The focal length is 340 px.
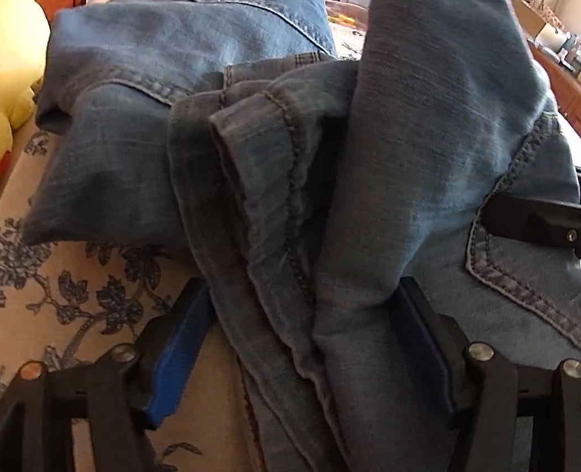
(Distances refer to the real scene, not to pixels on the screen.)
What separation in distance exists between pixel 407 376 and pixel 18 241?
0.159m

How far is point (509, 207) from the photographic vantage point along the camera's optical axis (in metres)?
0.120

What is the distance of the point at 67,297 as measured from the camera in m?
0.112

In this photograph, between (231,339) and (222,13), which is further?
(222,13)

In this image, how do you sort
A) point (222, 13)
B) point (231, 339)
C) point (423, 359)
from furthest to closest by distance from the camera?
point (222, 13) > point (231, 339) > point (423, 359)

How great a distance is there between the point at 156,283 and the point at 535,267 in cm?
15.5

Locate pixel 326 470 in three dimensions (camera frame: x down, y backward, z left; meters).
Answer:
(0.076, -0.091, -0.011)

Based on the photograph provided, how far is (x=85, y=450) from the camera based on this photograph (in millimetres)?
85

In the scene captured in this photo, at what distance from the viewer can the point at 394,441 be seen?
85 millimetres

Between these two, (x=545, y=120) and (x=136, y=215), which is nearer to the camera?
(x=136, y=215)

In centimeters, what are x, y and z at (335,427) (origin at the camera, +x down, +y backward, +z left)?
(6.0, -9.5, -1.3)

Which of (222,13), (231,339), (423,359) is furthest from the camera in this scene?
(222,13)

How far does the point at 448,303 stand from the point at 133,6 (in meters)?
0.190

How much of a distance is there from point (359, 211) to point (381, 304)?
3.2 cm

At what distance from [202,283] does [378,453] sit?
7.7cm

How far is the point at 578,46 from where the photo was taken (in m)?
1.191

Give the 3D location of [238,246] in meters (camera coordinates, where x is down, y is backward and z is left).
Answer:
(0.003, -0.104, 0.016)

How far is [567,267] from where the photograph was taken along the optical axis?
0.375 ft

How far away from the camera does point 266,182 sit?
86 mm

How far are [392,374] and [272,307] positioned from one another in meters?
0.043

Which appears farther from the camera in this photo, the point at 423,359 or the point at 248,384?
the point at 248,384

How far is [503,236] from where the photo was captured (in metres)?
0.125

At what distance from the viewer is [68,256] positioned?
120 millimetres
